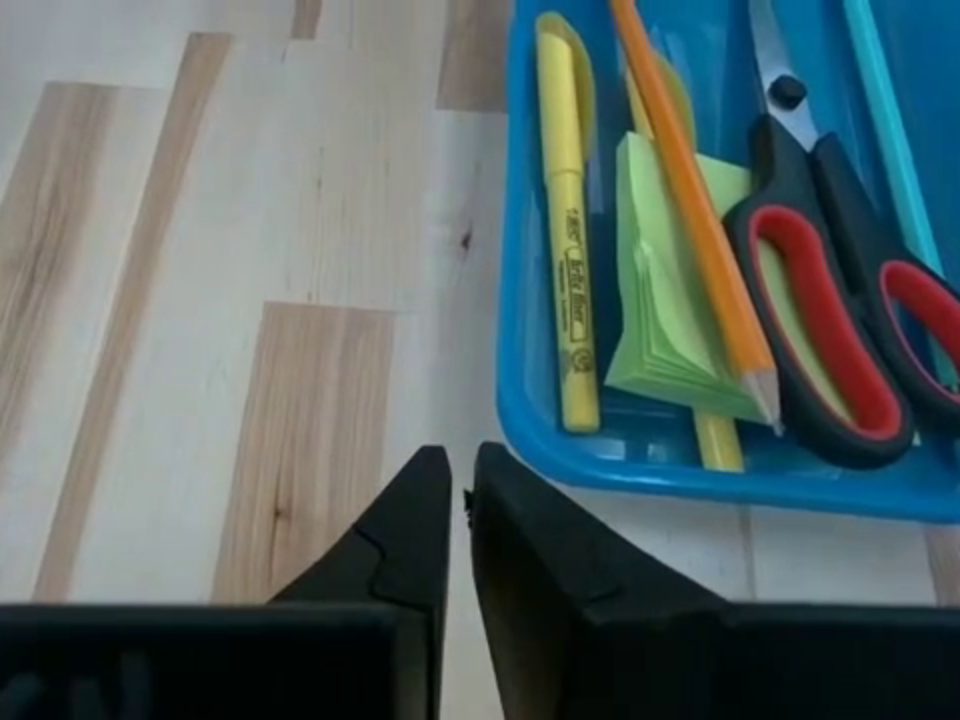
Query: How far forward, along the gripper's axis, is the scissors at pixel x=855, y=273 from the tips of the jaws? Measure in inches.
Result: 2.4 inches
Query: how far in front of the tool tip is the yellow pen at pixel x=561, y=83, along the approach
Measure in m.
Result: 0.116 metres
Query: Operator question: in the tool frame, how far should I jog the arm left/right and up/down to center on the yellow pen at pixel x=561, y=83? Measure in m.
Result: Right: 0.038 metres; up: 0.066 metres
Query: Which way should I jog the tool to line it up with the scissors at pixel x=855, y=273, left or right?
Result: Right
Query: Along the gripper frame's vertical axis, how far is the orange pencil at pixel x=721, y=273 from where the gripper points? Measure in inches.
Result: Up: 0.9 inches
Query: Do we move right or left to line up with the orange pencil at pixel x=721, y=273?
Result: Right
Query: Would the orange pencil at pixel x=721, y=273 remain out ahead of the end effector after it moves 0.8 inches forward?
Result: Yes
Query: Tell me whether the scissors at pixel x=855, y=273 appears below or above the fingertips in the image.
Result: Above
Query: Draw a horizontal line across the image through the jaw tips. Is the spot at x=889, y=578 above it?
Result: No
